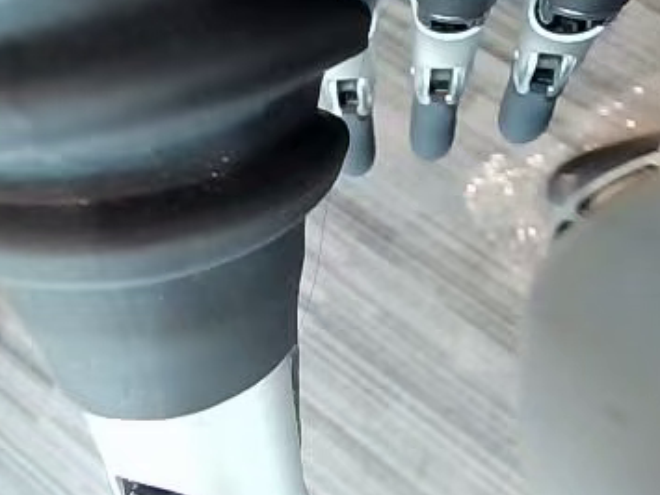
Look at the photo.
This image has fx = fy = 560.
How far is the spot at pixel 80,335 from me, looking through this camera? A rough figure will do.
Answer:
7 cm
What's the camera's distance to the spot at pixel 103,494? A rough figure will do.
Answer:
77 cm
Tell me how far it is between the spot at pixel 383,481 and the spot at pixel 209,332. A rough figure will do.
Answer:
63 cm
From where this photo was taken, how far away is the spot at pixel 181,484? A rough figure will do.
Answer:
8 cm
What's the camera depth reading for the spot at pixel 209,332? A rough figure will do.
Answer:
7 cm
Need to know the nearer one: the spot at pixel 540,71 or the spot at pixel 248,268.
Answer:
the spot at pixel 248,268
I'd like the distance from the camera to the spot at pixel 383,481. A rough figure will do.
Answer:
65 cm
